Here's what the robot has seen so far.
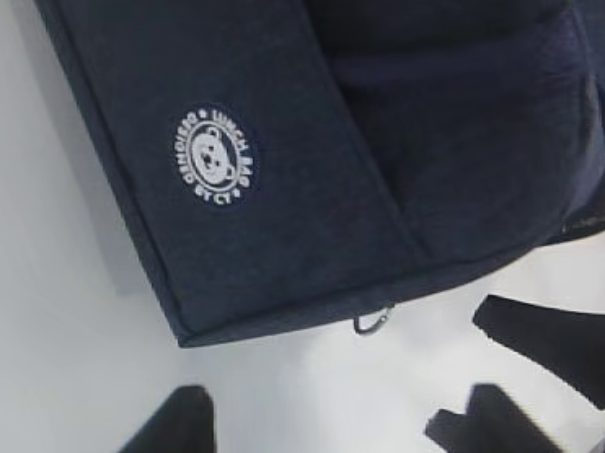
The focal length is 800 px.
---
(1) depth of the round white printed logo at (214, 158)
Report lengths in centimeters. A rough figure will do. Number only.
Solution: 27
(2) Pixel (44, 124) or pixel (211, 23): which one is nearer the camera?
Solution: pixel (211, 23)
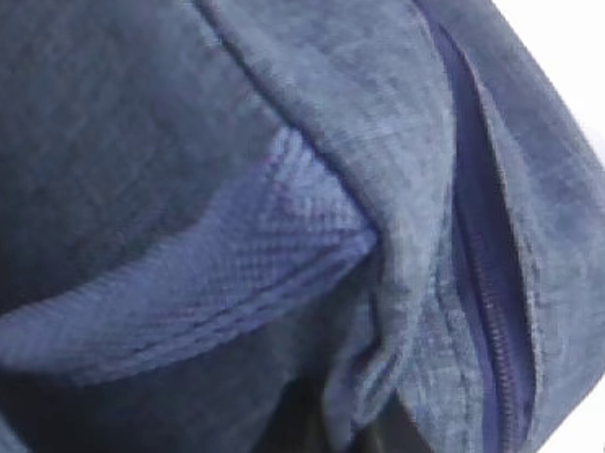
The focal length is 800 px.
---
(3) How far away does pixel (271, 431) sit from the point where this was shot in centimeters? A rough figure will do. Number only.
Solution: 10
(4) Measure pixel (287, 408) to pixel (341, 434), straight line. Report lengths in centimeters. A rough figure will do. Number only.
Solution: 1
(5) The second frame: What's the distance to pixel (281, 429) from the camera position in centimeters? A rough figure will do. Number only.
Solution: 10
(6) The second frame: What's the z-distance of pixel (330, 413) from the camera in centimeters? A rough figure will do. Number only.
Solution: 10
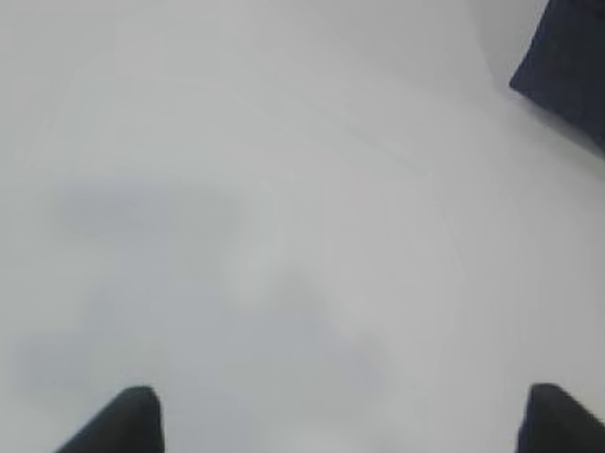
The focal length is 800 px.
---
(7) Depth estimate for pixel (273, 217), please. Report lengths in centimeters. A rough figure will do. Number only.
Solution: 44
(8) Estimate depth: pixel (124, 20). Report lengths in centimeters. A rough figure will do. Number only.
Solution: 55
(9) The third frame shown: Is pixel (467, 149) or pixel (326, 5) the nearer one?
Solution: pixel (467, 149)
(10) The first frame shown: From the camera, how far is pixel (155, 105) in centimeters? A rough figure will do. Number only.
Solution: 28
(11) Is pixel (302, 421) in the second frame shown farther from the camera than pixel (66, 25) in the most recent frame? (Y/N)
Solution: N
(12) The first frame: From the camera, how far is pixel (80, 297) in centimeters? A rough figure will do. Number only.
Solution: 34
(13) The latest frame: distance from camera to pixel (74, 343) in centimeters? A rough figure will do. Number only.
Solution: 41
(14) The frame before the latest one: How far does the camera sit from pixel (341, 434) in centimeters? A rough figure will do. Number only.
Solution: 10
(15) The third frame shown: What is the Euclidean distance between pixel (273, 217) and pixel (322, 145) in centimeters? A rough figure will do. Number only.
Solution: 6
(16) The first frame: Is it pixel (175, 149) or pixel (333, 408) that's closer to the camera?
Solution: pixel (175, 149)
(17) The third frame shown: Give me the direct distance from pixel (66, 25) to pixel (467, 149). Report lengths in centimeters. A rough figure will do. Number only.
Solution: 29
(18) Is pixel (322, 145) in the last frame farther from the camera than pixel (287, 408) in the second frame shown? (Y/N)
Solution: Y
